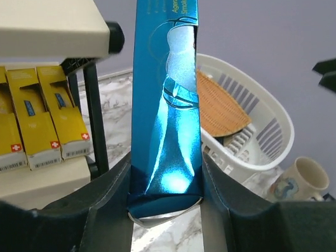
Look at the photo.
Find the depth of the box at (167, 97). (Unit: m) Answer: 0.133
Find the depth of the surface at (189, 230). (Unit: m) Answer: 0.554
Find the depth of the surface at (130, 203). (Unit: m) Answer: 0.112
Find the depth of the surface at (283, 193). (Unit: m) Answer: 0.622
Find the depth of the surface at (164, 230). (Unit: m) Answer: 0.539
